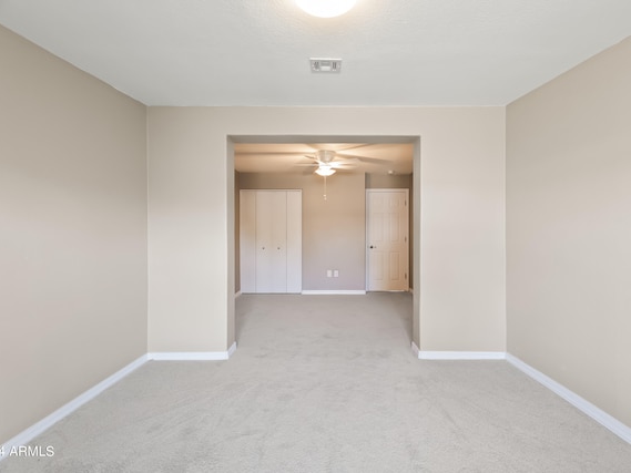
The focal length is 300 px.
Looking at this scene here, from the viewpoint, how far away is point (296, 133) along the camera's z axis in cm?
293

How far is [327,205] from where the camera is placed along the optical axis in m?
6.07

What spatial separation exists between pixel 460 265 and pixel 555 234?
82 centimetres

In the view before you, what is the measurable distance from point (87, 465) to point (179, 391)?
0.76 meters

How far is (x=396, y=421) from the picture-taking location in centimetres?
195

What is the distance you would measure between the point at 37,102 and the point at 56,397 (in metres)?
1.91

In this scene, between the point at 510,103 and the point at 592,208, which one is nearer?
the point at 592,208

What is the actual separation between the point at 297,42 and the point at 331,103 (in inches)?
39.1

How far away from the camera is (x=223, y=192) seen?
9.77 ft

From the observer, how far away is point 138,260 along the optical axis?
113 inches

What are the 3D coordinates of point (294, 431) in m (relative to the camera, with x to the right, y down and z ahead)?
(-0.13, 1.22, 1.89)

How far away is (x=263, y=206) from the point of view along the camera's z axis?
6148mm

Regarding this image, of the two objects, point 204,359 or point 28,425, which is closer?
point 28,425

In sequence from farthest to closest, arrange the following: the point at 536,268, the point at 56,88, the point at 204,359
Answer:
the point at 204,359 → the point at 536,268 → the point at 56,88

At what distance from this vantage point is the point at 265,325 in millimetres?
4060

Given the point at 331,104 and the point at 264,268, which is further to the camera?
the point at 264,268

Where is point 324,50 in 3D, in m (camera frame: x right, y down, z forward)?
(0.06, -1.21, 1.95)

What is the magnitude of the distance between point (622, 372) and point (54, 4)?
3.81 metres

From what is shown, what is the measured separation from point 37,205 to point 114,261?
757 millimetres

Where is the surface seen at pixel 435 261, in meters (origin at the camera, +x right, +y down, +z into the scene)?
(1.18, 0.25, 2.90)

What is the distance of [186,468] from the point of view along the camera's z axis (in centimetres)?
163

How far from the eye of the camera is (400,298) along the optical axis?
555 cm

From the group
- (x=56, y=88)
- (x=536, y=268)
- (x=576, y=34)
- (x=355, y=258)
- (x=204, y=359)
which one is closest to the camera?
(x=576, y=34)
